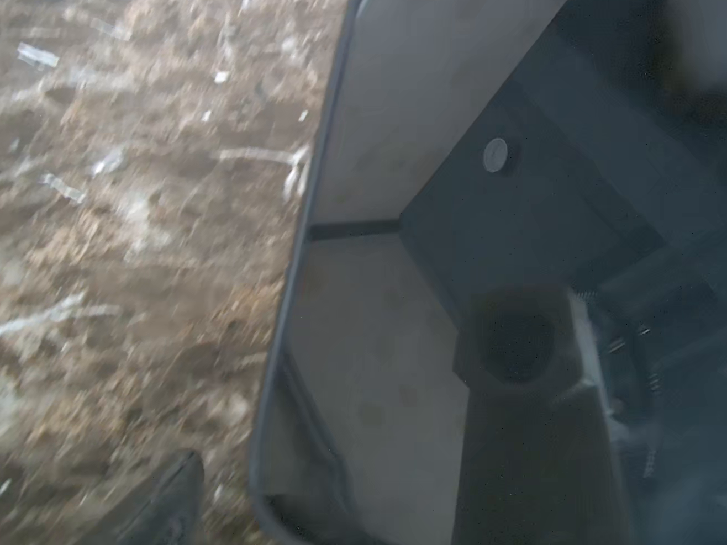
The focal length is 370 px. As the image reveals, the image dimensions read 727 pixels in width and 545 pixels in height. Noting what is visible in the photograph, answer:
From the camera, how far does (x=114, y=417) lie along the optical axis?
0.151m

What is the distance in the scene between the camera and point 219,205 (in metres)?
0.193

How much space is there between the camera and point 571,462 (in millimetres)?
52

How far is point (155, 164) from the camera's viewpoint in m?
0.199

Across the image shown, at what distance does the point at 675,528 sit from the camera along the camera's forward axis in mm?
158

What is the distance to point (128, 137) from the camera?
20.4 centimetres

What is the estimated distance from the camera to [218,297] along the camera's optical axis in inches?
6.86

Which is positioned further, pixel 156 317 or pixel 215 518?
pixel 156 317

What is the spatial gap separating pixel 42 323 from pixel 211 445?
8.8cm

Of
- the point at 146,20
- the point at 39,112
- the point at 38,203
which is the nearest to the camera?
the point at 38,203

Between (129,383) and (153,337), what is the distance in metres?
0.019

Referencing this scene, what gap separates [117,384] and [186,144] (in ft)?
0.393

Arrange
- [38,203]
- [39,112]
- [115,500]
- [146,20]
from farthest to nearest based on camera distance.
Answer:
[146,20]
[39,112]
[38,203]
[115,500]

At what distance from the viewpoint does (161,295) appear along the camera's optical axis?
17.2 cm

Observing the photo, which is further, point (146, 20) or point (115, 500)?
point (146, 20)

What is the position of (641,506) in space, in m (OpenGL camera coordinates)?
(0.122, -0.096, -0.161)

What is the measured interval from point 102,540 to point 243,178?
0.163m

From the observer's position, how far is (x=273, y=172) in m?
0.205

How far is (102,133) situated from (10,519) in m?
0.166

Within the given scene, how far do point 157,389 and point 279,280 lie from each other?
65 mm

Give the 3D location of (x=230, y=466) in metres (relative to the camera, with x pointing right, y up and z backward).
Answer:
(-0.051, -0.070, -0.148)

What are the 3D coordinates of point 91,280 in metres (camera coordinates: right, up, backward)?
(-0.122, -0.003, -0.172)

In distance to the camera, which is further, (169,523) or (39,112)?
(39,112)
